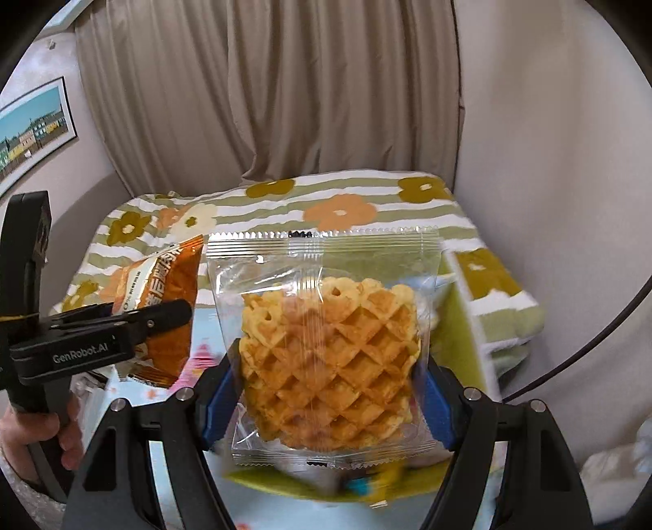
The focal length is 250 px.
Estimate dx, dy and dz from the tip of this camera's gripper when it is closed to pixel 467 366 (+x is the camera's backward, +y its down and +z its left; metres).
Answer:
(-0.106, 0.063, -0.157)

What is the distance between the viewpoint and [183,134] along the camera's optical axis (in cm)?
116.0

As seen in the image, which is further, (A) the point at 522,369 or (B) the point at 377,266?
(A) the point at 522,369

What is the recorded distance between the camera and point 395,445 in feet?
0.306

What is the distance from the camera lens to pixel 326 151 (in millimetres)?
1276

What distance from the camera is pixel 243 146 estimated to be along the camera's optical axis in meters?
1.275

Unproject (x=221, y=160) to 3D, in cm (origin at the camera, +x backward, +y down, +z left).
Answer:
(-131.8, -72.5, 64.5)

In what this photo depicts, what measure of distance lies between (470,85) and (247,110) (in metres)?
1.107

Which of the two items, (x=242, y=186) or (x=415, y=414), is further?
(x=242, y=186)

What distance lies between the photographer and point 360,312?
0.094m

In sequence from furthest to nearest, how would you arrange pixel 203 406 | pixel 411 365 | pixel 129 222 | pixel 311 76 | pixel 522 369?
pixel 129 222 > pixel 311 76 > pixel 522 369 > pixel 411 365 > pixel 203 406

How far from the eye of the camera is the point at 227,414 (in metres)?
0.077

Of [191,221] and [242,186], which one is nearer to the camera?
[191,221]

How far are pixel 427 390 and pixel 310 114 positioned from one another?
1.401m

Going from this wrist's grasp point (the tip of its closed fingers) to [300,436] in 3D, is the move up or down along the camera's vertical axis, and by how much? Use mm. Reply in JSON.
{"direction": "down", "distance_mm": 31}

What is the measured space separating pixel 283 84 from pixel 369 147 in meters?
0.591

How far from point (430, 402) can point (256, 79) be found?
1.383m

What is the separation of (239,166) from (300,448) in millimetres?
1566

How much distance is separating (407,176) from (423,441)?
4.171 feet

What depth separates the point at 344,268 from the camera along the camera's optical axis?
10.0 cm

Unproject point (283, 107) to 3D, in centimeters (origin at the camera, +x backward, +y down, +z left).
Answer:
(-105.4, -87.7, 22.3)

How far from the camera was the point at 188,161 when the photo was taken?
4.313ft

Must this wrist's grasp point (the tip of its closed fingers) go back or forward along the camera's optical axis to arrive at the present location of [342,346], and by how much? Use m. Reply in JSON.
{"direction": "back", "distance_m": 0.037}

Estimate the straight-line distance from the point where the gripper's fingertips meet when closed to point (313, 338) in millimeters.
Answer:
40

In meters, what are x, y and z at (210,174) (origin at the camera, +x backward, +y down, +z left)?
(-1.395, -0.671, 0.751)

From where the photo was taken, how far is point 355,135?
1204 mm

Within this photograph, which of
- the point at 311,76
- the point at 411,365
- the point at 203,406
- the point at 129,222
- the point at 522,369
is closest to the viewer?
the point at 203,406
